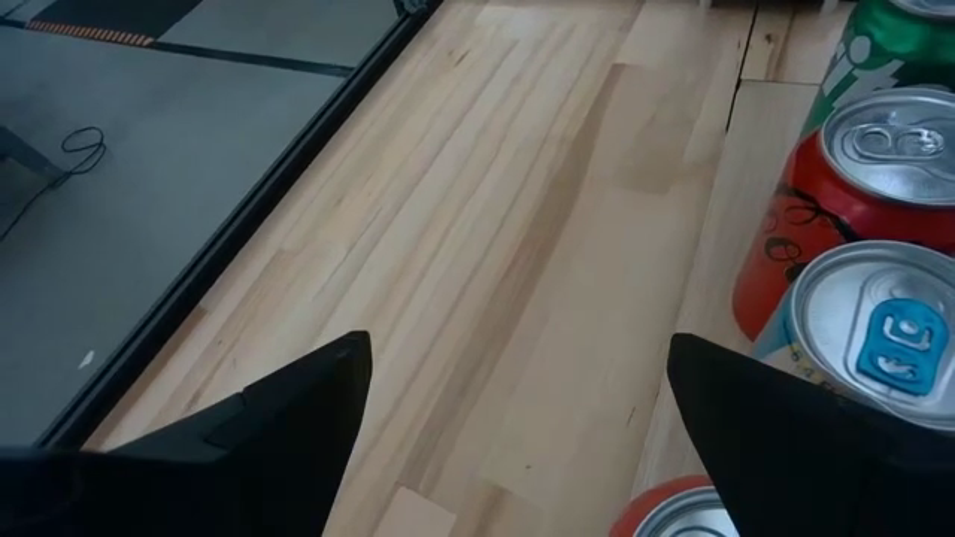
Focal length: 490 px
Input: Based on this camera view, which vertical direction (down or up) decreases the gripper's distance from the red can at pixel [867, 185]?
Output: Up
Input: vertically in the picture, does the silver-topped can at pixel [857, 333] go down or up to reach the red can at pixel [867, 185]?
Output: Up
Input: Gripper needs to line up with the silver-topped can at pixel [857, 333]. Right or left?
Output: Right
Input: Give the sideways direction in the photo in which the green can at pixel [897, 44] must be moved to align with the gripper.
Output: Left
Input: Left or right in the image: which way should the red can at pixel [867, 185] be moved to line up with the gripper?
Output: Left
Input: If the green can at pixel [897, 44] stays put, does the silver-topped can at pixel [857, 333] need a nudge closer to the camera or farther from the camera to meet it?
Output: Farther
